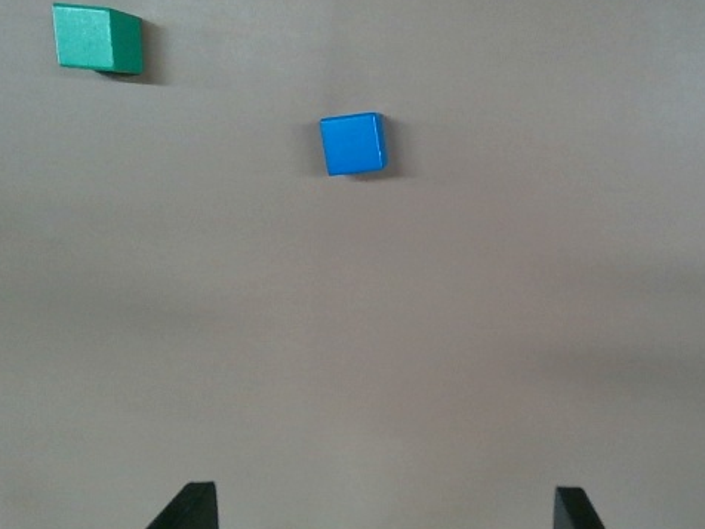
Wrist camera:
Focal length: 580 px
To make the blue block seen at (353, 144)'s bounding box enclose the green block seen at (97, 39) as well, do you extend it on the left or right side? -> left
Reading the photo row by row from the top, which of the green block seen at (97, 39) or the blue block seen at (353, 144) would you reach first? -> the green block
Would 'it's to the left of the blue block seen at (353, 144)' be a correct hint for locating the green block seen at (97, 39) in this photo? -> yes
